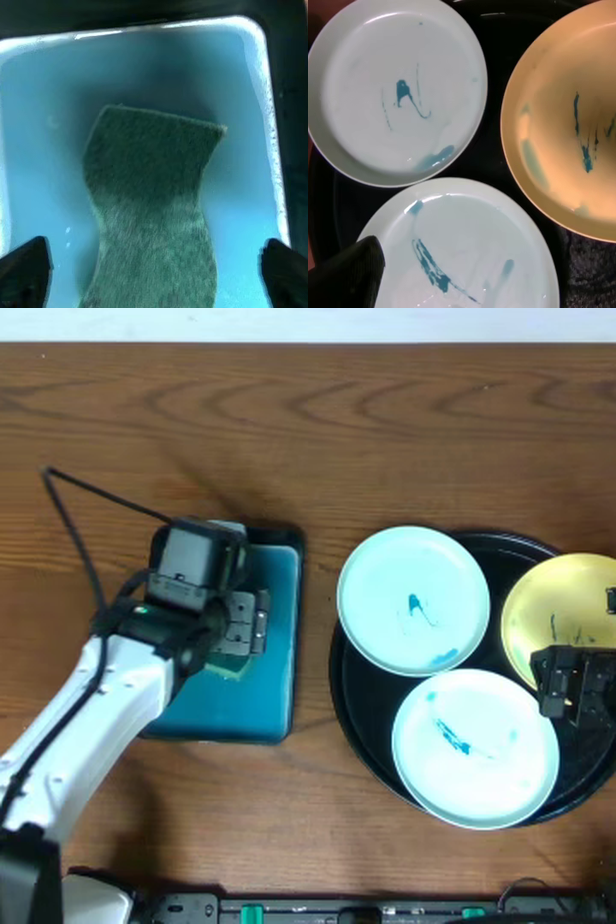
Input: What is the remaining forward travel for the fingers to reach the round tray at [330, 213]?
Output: The round tray at [330, 213]: 15.9 cm.
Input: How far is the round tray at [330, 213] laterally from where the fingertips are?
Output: I'd say 17.9 cm left.
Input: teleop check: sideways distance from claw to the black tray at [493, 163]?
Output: Best guess: 1.1 cm left.
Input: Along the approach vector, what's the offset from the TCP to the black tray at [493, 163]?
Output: 15.9 cm from the fingertips.
